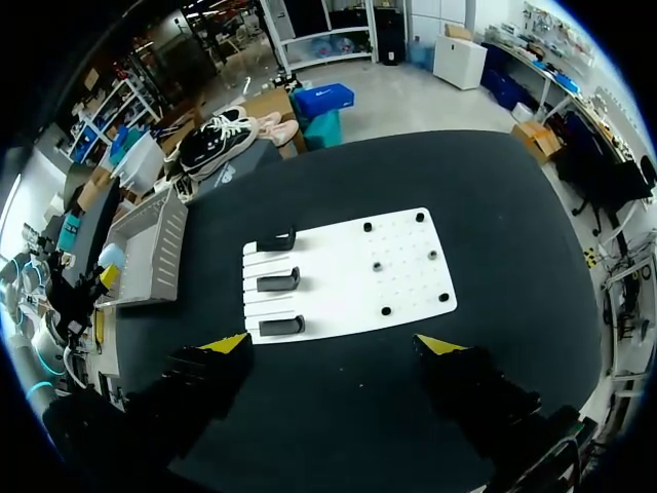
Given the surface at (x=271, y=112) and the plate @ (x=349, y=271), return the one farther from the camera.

The surface at (x=271, y=112)

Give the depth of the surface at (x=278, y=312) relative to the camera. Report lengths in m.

0.290 metres

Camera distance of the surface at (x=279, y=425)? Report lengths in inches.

9.4 inches

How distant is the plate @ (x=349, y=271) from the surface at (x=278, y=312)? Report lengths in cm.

11.4 centimetres

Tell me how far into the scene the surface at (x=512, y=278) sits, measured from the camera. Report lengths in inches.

9.9 inches

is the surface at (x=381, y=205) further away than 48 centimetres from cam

No

